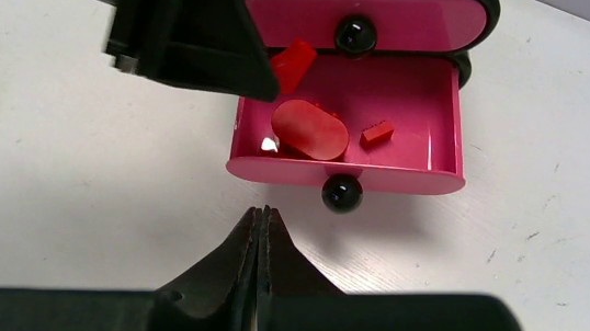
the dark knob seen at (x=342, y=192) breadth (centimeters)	3
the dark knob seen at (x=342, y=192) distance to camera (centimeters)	31
